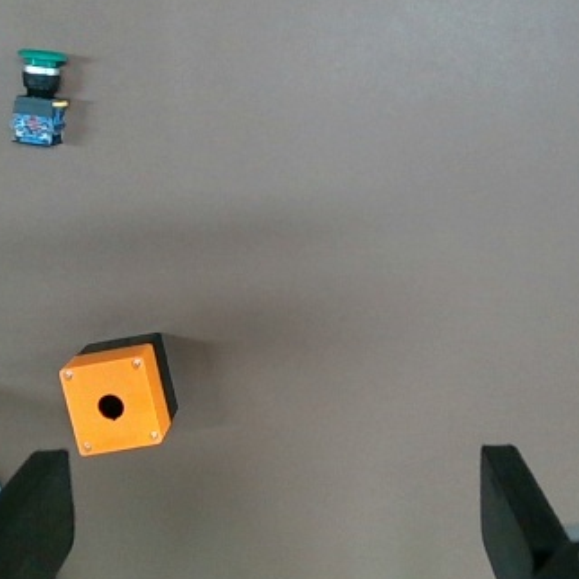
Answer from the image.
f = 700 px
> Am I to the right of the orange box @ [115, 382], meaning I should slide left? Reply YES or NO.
YES
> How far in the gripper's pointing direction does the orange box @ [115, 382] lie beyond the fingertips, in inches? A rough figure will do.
Still 16 in.
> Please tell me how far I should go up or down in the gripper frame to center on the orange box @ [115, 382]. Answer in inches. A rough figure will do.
The gripper should go 5 in down.
